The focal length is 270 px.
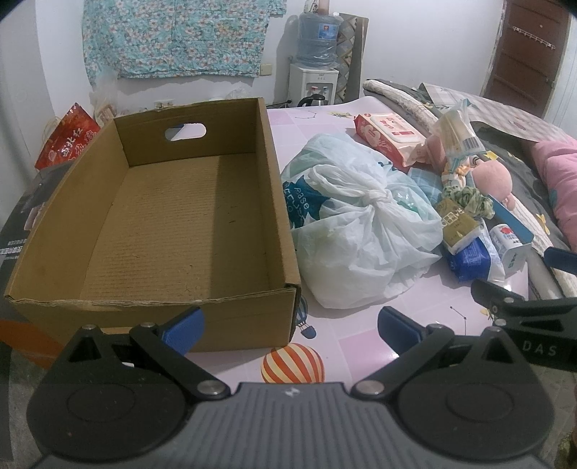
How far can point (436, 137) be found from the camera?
435 millimetres

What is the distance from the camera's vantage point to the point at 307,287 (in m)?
0.318

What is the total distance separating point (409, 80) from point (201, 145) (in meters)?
2.191

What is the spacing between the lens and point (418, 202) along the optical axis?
12.40 inches

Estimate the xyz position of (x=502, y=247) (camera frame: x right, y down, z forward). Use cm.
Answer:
(32.0, -0.2, 31.8)

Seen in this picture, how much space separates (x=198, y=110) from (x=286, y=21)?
1.635 m

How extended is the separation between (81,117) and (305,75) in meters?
1.381

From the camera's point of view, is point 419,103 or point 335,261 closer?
point 335,261

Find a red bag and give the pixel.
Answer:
(69, 140)

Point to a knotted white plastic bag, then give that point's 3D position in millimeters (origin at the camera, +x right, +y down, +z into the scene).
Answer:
[360,231], at (72, -18, 277)

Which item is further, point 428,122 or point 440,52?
point 440,52

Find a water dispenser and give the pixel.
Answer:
(313,83)

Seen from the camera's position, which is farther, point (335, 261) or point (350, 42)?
point (350, 42)

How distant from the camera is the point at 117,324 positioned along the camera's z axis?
0.180m

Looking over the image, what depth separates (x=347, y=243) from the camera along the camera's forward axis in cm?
26.9

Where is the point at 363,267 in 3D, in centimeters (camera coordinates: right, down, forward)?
(7.5, 1.9, 27.5)

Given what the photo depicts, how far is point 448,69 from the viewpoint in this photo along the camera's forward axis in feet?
5.838

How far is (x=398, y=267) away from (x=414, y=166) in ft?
0.979

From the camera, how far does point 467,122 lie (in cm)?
37.1

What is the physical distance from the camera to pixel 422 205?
0.315 m

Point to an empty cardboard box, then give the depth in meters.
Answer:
(173,231), 0.362 meters
